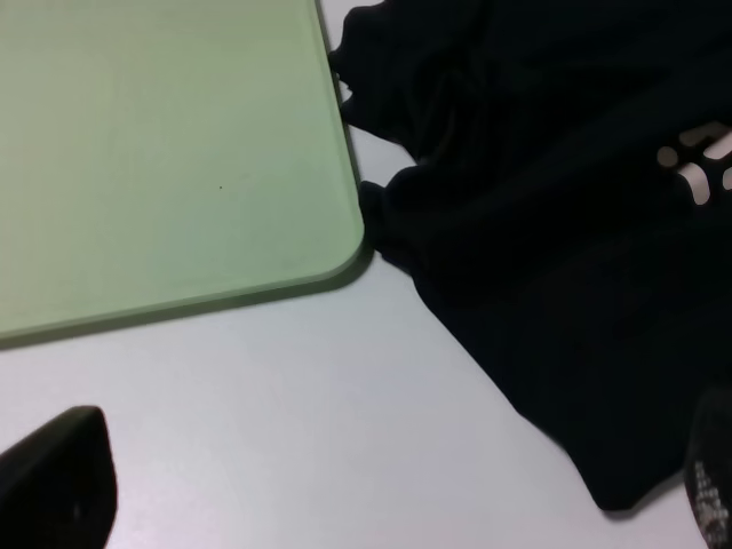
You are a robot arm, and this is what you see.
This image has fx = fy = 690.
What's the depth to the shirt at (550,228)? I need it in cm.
Close to 40.8 centimetres.
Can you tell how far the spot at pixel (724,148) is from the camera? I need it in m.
Its depth is about 0.442 metres.
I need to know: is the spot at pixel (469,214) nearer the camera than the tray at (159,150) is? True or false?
True
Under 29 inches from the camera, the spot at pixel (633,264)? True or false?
True
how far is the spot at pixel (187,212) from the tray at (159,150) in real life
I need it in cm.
I get 5.8 centimetres.
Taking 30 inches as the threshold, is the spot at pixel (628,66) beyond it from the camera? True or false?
False
